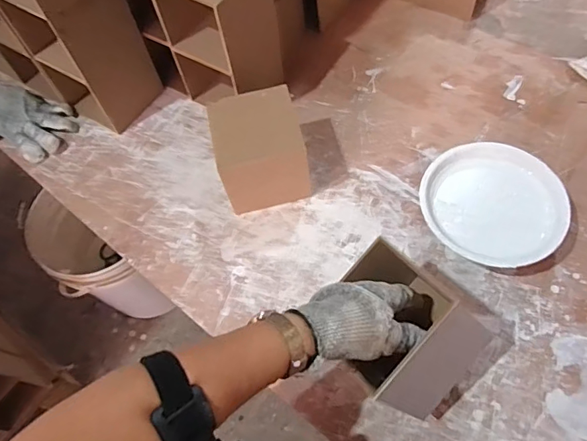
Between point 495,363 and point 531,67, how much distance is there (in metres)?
0.475

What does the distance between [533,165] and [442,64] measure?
259 mm

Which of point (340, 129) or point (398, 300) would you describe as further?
point (340, 129)

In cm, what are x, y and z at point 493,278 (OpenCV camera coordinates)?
(24.8, 7.0, 57.9)

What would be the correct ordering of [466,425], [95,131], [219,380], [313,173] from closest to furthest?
1. [219,380]
2. [466,425]
3. [313,173]
4. [95,131]

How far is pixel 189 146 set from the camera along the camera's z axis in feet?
2.357

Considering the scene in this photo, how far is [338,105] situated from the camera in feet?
2.400

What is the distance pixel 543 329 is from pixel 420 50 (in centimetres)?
47.2

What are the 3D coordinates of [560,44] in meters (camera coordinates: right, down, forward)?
(0.443, -0.291, 0.744)

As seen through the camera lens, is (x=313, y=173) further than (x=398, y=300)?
Yes

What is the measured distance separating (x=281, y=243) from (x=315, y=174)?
120 millimetres

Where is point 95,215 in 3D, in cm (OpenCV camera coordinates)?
(-27.7, -0.9, 68.7)

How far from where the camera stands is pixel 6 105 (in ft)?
2.453

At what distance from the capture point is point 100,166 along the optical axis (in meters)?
0.722

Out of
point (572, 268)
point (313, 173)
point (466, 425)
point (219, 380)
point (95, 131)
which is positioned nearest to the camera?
point (219, 380)

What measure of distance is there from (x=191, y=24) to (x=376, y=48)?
305 mm

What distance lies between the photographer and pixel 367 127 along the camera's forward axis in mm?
707

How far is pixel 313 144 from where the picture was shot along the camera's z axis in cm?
70.5

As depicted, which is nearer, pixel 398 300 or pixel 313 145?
pixel 398 300

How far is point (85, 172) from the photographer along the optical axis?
72.2cm

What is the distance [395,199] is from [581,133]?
293 millimetres

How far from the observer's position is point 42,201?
114.4 centimetres

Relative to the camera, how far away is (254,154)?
0.554 metres
